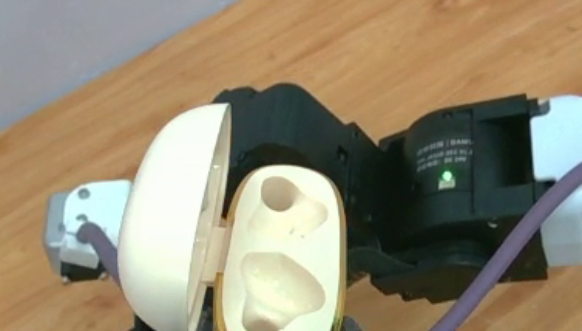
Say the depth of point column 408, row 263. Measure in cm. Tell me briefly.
The distance between the lens and point column 408, row 263 is 29.9 centimeters.

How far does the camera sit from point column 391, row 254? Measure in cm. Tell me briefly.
From the viewpoint of this photo, point column 391, row 254 is 30.7 centimeters away.

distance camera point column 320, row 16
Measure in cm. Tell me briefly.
The range from the camera to point column 320, row 16 is 72.1 centimeters.

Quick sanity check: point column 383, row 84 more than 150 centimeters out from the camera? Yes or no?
no

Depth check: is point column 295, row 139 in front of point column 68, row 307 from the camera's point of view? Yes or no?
yes

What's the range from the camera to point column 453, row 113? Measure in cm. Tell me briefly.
From the viewpoint of this photo, point column 453, row 113 is 31.7 centimeters away.

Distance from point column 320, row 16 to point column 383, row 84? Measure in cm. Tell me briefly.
Taking depth into account, point column 383, row 84 and point column 320, row 16 are 11.9 centimeters apart.

